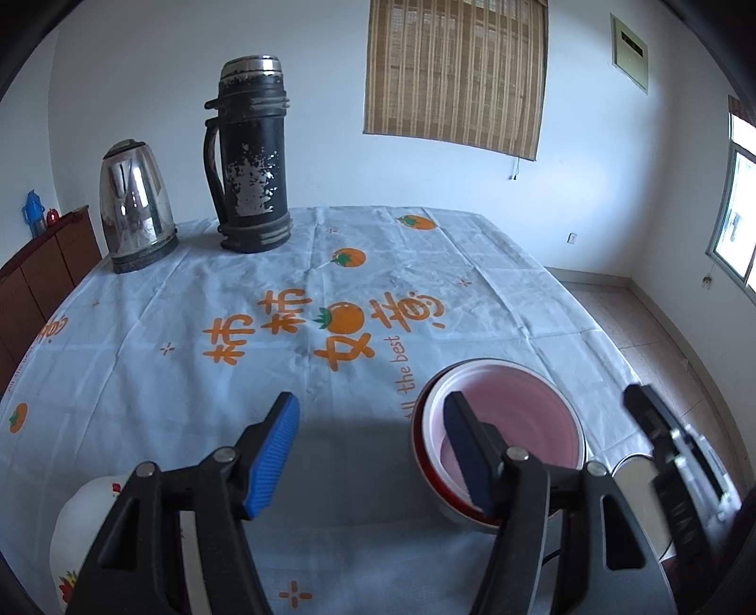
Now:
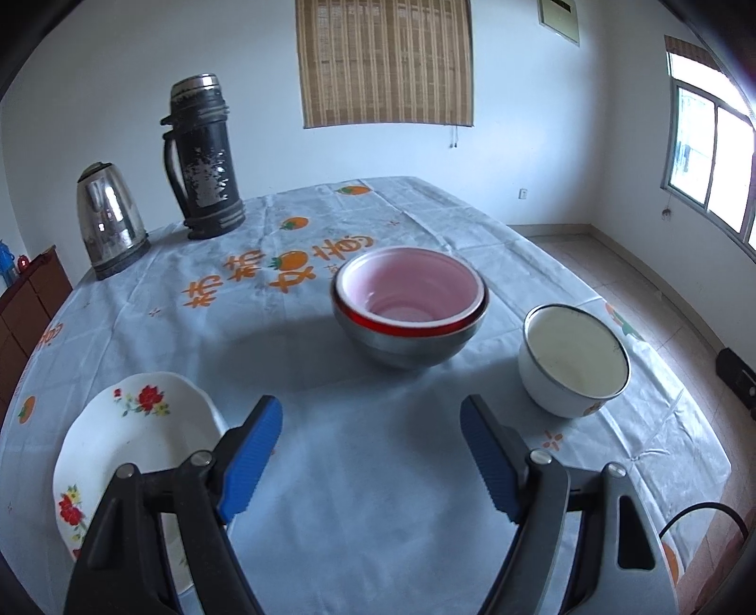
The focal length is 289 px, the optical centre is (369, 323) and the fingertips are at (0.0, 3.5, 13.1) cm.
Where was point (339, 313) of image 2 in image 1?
[416, 462]
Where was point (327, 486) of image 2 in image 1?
out of view
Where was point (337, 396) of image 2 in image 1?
[390, 539]
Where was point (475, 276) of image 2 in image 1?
[574, 420]
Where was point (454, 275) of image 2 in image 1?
[551, 412]
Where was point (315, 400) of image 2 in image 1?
[363, 542]
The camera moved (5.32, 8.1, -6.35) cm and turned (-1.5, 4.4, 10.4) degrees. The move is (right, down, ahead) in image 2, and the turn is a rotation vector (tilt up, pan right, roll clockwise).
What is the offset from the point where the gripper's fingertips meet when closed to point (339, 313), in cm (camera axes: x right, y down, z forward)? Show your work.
In image 1: (416, 462)
Lens distortion: too large to triangulate
Depth ≈ 20.9 cm
Right of the camera = (x − centre x) × depth ÷ focal length = (339 − 369) × 20.9 ÷ 289 = -2.2 cm
Down from the camera = (y − centre y) × depth ÷ focal length = (313 − 323) × 20.9 ÷ 289 = -0.7 cm
From the fingertips = (right, down, depth) − fingertips = (-2.2, -0.7, 20.9) − (0.0, 3.5, 13.1) = (-2.2, -4.2, 7.8) cm
Is that point where the fingertips would close? no
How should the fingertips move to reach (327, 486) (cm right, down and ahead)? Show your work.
In image 1: out of view, so can't triangulate
Depth ≈ 16.7 cm
Right of the camera ≈ -2.7 cm
Down from the camera ≈ 10.6 cm
From the fingertips = (right, down, depth) − fingertips = (-2.7, 10.6, 16.7) − (0.0, 3.5, 13.1) = (-2.7, 7.1, 3.6) cm
Is that point where the fingertips would close? no
